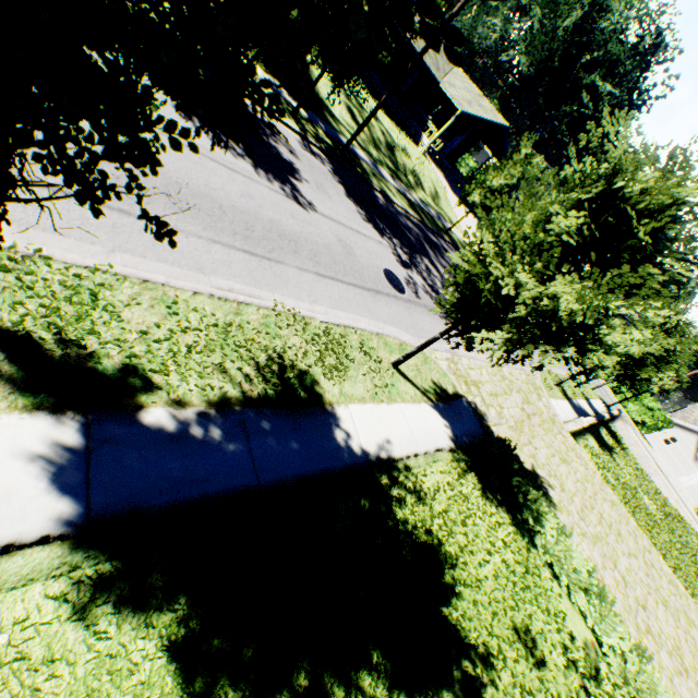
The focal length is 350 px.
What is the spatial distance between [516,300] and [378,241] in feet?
26.4

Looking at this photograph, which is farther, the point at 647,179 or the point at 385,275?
the point at 385,275

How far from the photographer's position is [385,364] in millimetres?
8047

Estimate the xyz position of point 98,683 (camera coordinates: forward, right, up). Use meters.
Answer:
(2.68, -1.92, -2.56)

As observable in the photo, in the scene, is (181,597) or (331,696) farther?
(331,696)

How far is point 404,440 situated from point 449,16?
14527 millimetres

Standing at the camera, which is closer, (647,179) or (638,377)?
(647,179)

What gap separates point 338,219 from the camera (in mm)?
11289

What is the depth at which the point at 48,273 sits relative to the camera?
4020 mm

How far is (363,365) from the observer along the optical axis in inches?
299

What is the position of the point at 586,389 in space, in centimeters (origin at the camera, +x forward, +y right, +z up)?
(2953, 2007, -346)

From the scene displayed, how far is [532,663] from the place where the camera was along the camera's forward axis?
573 centimetres

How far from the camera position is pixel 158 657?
9.64 feet

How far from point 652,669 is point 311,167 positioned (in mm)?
15834

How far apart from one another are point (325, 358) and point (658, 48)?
88.1 meters

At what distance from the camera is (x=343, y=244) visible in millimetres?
10492

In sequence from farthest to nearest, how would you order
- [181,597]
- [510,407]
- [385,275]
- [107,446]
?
[510,407] → [385,275] → [107,446] → [181,597]

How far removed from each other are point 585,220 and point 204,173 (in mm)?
7248

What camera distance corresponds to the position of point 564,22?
58.7 m

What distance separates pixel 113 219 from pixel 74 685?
5.33 meters

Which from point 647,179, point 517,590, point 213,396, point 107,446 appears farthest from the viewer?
point 517,590

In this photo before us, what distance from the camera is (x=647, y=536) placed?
1577 cm

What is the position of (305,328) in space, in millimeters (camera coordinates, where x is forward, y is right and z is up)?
(6859, -847, 397)
